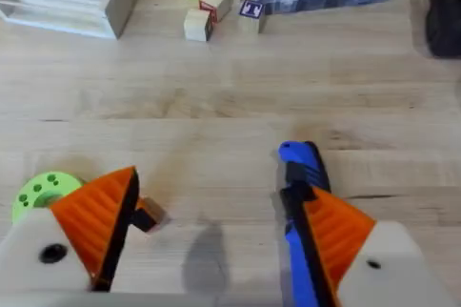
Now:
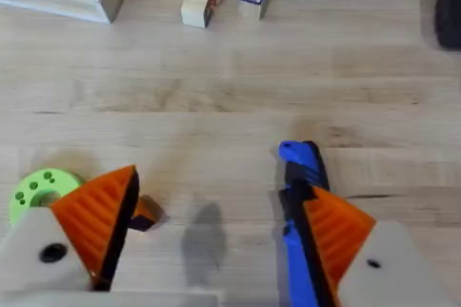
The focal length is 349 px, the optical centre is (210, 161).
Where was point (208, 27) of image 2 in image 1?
[209, 41]
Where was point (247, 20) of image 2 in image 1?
[246, 34]
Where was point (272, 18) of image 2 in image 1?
[271, 32]
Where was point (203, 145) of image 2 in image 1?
[204, 149]
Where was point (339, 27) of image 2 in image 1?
[334, 39]
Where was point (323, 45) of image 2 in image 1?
[319, 55]
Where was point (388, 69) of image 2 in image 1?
[382, 76]
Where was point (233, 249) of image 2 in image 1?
[235, 250]
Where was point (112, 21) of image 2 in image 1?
[119, 37]
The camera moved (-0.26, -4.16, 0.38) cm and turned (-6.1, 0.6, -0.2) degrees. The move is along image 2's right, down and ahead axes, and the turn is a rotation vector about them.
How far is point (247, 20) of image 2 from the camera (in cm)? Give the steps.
Same point in image 1: (246, 34)
Lens distortion: small
With the camera's turn undone = (246, 34) rotated by (6.1, -0.6, 0.2) degrees = (244, -10)
Parallax in y = -10 - 20 = -30 px
Pixels from centre = -10 - 161 = -171 px
Depth = (focal length × move down - pixels from centre × move ahead) / parallax = (349 × (-4.16) - (-171) × 0.38) / (-30) = (-1451.84 - (-64.98)) / (-30) = -1386.86 / (-30) = 46.2 cm
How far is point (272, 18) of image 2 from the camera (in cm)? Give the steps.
Same point in image 1: (271, 32)
Lens distortion: small
With the camera's turn undone = (271, 32) rotated by (6.1, -0.6, 0.2) degrees = (271, -12)
Parallax in y = -12 - 18 = -30 px
Pixels from centre = -12 - 161 = -173 px
Depth = (focal length × move down - pixels from centre × move ahead) / parallax = (349 × (-4.16) - (-173) × 0.38) / (-30) = (-1451.84 - (-65.74)) / (-30) = -1386.1 / (-30) = 46.2 cm
